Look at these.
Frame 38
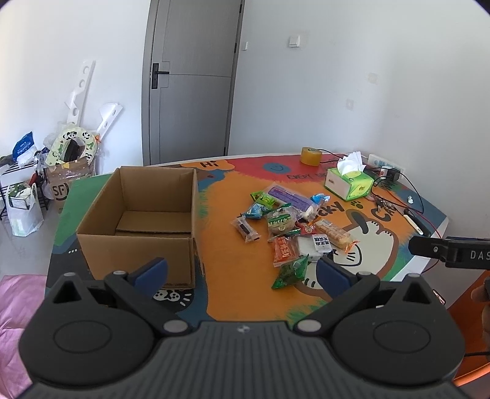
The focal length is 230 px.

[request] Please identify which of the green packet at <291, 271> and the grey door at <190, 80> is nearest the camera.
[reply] The green packet.
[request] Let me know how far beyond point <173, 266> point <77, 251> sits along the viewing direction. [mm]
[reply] 55 millimetres.
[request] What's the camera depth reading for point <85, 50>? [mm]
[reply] 1145 millimetres.
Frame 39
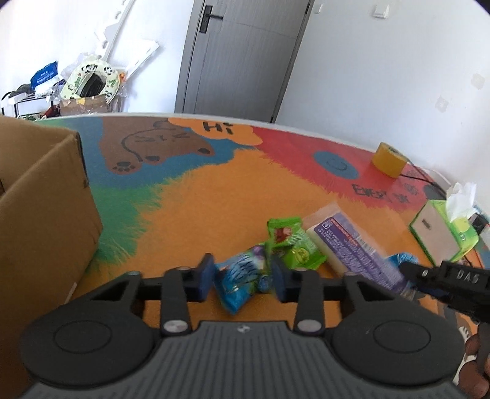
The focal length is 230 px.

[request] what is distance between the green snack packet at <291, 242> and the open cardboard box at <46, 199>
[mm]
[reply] 167 millimetres.
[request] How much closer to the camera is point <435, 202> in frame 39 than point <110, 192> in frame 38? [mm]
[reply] 92 millimetres.
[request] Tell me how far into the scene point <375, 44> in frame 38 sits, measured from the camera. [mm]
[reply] 735 millimetres.
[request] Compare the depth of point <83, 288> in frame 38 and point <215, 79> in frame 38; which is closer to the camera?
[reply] Point <83, 288> in frame 38.
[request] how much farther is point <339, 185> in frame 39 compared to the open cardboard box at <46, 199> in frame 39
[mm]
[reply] 243 millimetres.
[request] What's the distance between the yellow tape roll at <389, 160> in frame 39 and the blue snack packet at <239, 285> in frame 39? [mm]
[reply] 439 millimetres.
